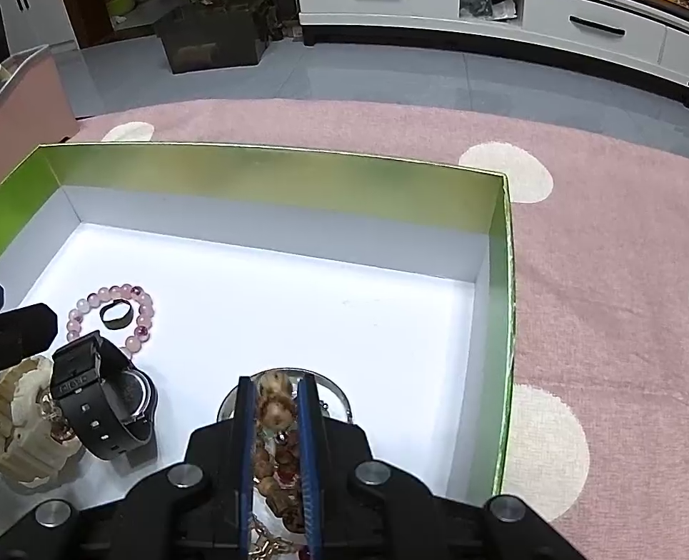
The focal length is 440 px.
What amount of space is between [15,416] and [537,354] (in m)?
0.246

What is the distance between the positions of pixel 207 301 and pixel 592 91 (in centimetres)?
165.7

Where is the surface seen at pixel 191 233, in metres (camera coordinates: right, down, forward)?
(-0.093, -0.028, 0.256)

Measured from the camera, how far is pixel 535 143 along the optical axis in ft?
1.047

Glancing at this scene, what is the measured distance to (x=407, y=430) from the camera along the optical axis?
0.602 feet

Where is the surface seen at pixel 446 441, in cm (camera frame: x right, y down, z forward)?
(4.6, 6.9, 17.9)

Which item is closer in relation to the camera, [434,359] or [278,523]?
[278,523]

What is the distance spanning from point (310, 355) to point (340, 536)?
0.474 ft

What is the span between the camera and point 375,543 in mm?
65

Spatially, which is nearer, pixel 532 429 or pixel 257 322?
pixel 532 429

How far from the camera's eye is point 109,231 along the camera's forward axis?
269 mm

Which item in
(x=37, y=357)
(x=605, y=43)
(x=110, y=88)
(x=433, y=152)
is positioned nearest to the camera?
(x=37, y=357)

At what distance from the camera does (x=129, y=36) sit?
2001mm

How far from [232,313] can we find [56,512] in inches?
6.73

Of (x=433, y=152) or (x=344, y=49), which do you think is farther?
(x=344, y=49)

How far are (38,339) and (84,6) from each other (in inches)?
107.53

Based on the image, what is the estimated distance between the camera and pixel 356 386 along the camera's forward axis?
197 mm

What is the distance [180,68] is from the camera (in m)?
1.497

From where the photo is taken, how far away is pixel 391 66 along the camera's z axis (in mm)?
1423

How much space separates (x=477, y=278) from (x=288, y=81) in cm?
136.2

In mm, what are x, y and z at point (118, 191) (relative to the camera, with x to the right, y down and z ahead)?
(-138, -55, 242)

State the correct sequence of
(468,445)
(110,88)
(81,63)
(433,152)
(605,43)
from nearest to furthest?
(468,445) < (433,152) < (605,43) < (110,88) < (81,63)

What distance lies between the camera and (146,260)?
0.251 metres
